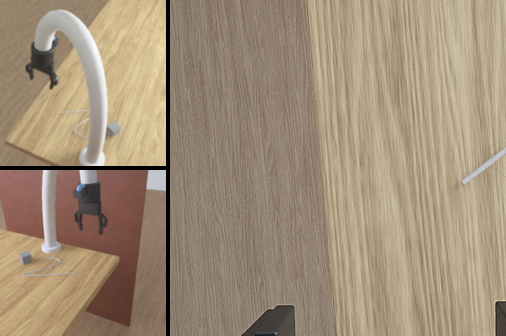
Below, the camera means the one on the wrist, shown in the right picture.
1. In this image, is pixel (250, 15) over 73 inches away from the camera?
nope
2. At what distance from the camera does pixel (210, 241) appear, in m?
1.152
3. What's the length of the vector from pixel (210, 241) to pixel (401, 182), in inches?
37.7
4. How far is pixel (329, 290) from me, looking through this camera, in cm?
110.1
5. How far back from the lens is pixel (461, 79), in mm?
299
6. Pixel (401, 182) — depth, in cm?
31.0
